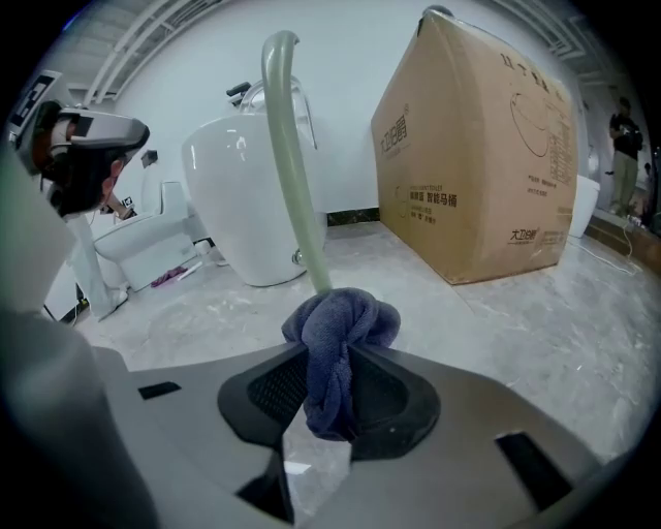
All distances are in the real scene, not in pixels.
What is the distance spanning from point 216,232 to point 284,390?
1.337ft

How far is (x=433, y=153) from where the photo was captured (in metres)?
0.287

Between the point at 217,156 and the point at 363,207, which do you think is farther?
the point at 363,207

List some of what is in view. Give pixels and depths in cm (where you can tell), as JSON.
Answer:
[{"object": "blue cloth", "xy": [335, 342], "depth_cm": 9.7}, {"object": "toilet brush", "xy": [294, 165]}]

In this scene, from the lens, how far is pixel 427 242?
413 millimetres

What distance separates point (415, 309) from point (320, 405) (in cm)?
25.3

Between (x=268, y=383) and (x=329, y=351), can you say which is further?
(x=329, y=351)

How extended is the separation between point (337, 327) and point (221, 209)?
361 mm

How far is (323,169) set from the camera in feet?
2.934

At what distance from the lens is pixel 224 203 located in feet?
0.949

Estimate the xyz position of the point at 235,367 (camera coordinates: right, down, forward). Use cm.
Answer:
(-4.8, 5.1, 6.2)

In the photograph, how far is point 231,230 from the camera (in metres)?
0.330

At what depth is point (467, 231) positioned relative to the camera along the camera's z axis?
255 mm

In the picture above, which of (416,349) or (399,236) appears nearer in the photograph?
(416,349)

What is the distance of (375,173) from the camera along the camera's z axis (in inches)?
34.97

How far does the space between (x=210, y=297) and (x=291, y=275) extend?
287 mm

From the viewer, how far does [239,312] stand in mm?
342

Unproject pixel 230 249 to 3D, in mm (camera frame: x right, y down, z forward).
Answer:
(-264, -42, 365)
